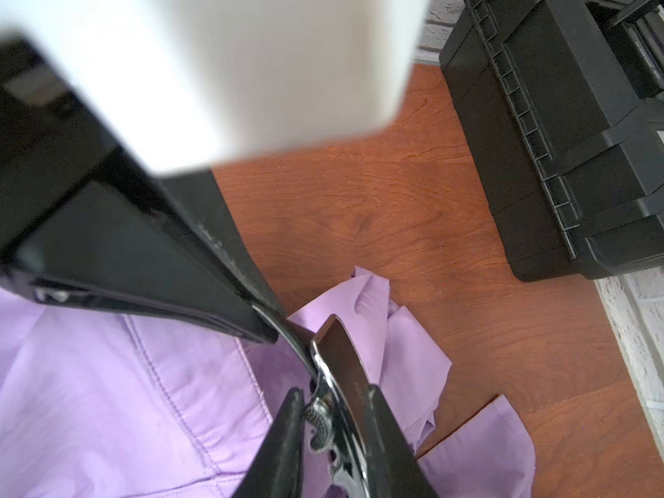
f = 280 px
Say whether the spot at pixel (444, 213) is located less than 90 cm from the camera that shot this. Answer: yes
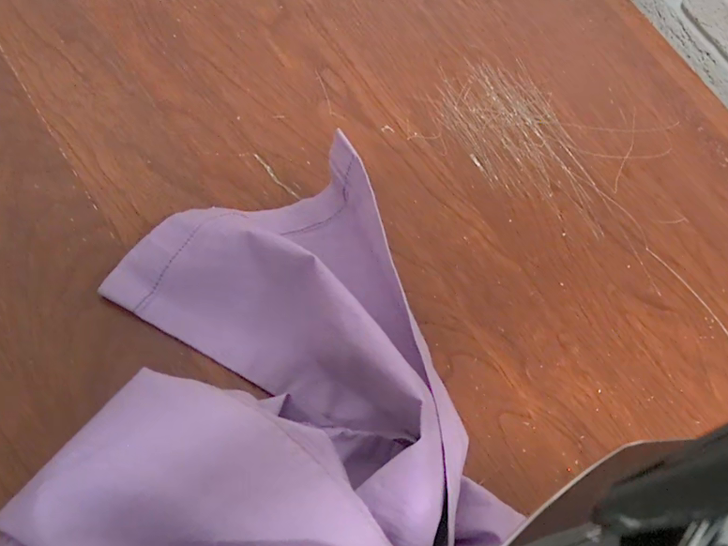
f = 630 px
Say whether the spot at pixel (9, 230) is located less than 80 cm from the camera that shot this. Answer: yes
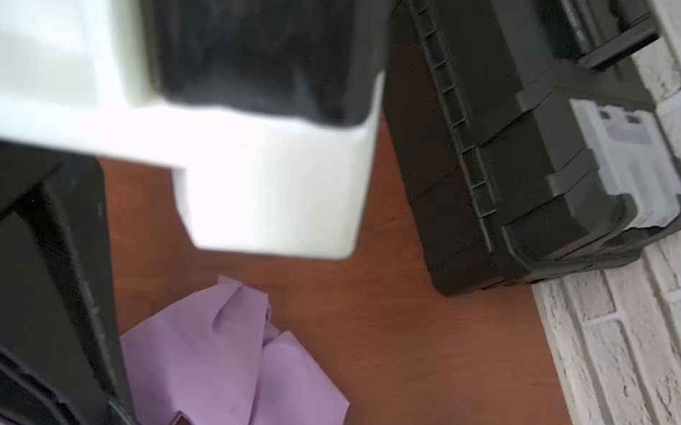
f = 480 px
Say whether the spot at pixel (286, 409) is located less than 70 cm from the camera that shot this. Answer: yes
